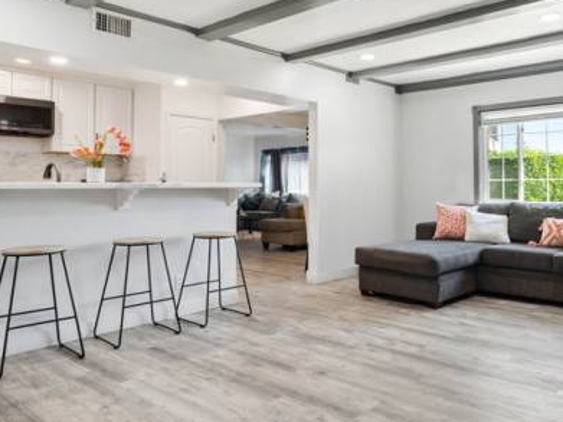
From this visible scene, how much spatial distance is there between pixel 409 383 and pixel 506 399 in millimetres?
499

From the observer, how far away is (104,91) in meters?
6.54

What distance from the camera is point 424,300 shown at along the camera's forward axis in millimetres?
4293

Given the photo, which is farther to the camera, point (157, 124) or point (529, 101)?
point (157, 124)

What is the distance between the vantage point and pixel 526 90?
536 centimetres

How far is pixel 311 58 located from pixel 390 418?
3.73 m

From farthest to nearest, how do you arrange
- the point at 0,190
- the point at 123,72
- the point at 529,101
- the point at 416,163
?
the point at 416,163 > the point at 529,101 > the point at 123,72 > the point at 0,190

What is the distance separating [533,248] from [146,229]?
11.1ft

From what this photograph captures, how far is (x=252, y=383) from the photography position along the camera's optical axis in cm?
276

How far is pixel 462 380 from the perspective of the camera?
2599 millimetres

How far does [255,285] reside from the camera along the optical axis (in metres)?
5.60

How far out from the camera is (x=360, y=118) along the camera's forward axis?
6.03 metres

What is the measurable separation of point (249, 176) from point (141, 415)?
961cm

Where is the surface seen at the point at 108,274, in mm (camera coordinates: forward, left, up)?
(3989, 1227, -467)

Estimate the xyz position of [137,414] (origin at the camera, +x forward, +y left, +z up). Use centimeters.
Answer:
(247, 64, -93)

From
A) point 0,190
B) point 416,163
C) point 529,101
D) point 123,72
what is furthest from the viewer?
point 416,163

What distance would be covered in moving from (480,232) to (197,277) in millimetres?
2816

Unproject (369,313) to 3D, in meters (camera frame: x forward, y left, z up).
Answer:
(4.18, -0.75, -0.86)

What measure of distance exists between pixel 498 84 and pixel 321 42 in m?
2.30

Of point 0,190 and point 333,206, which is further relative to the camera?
point 333,206

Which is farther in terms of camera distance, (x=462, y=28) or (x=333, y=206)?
(x=333, y=206)

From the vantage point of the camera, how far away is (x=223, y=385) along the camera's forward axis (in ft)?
9.07

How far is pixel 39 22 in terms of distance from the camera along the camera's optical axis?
144 inches
